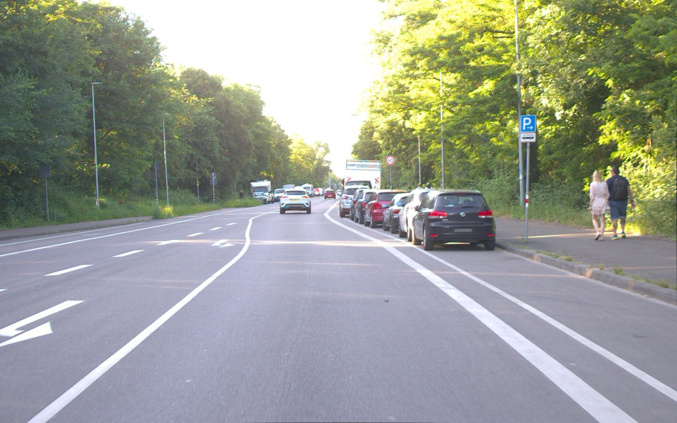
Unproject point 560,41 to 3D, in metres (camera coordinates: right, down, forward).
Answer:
(7.10, -5.22, 38.36)

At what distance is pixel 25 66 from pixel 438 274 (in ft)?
126

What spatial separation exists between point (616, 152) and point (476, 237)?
45.6 feet

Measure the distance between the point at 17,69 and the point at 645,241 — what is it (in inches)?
1420

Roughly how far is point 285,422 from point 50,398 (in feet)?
6.57

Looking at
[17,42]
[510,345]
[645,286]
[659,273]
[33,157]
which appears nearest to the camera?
[510,345]

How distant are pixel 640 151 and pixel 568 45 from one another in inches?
170

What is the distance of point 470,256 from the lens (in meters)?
26.6

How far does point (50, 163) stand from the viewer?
6386 centimetres

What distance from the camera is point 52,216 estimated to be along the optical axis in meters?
62.6

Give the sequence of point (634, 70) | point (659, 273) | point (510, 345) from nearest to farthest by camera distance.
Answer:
point (510, 345)
point (659, 273)
point (634, 70)

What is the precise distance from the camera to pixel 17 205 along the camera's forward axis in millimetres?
58240

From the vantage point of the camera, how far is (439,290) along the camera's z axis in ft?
58.6

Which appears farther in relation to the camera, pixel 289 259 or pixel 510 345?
pixel 289 259

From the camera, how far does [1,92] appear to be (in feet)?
176

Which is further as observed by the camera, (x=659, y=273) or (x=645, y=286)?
(x=659, y=273)

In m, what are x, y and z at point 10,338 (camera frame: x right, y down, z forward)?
(-3.32, 1.33, 12.33)

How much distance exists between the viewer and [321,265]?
77.0ft

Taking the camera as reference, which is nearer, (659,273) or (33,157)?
(659,273)

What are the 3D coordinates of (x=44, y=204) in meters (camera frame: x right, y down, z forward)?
(-15.24, -0.14, 63.21)

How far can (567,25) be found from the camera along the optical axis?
3790cm

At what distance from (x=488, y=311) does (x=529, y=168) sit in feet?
114

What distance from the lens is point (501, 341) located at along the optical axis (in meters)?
12.2
